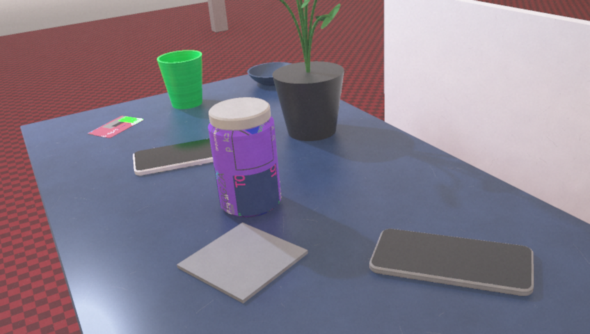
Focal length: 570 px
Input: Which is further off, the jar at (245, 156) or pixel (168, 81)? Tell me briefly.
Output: My answer is pixel (168, 81).
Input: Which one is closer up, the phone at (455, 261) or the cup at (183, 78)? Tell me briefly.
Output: The phone is nearer the lens.
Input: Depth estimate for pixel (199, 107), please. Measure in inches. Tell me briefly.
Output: 41.7 inches.
